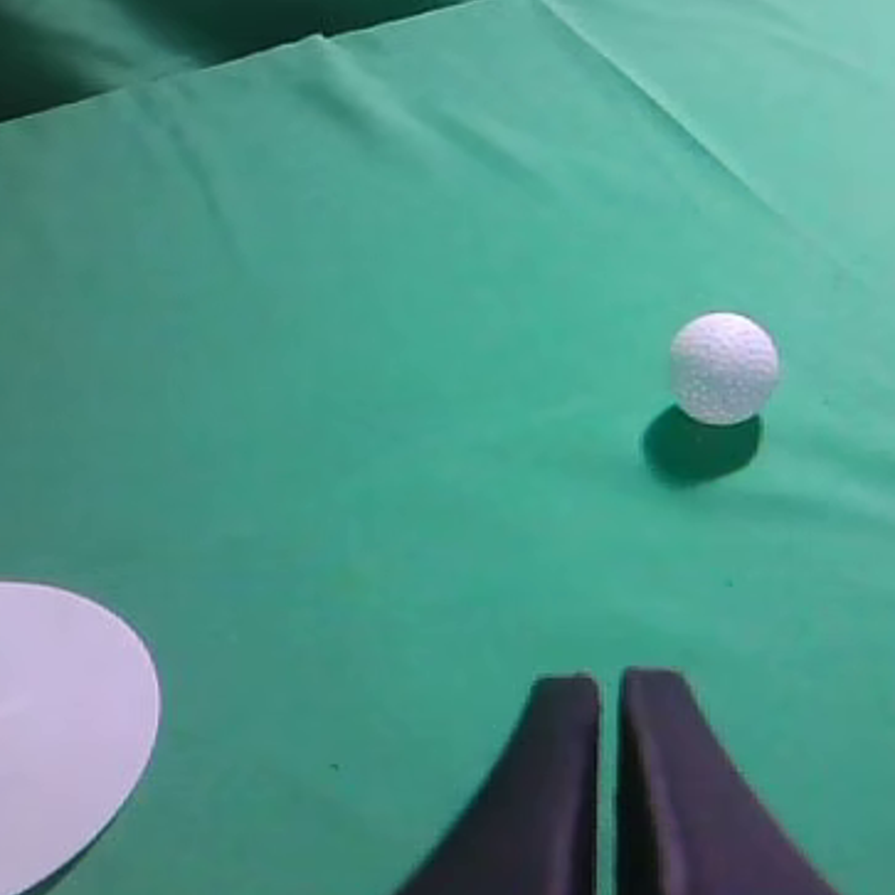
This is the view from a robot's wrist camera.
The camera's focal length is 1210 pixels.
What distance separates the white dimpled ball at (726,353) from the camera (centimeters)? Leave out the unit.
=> 41.7
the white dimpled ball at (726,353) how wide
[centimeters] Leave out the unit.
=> 3.7
